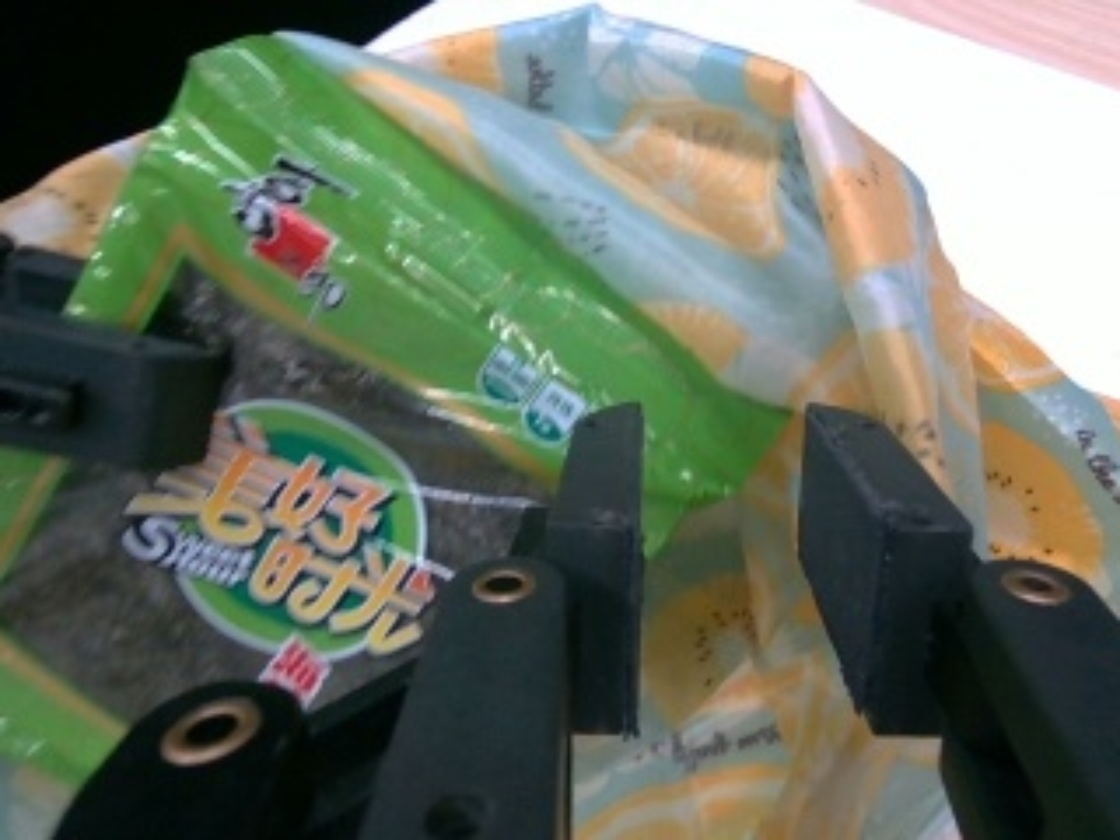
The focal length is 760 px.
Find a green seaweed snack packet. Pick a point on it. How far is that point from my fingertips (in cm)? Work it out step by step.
Where the fingertips would meet: pixel (716, 463), depth ≈ 11.2 cm
Green seaweed snack packet: pixel (432, 341), depth ≈ 13.4 cm
Forward = object depth − fingertip depth = 13.4 − 11.2 = 2.2 cm
Right of the fingertips ≈ -4.8 cm
Down from the fingertips ≈ -2.0 cm
Total distance = √(forward² + right² + down²) = √(2.2² + (-4.8)² + (-2.0)²) = 5.6 cm
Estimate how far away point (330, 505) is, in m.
0.14
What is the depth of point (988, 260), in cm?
25.0
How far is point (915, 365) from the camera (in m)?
0.11
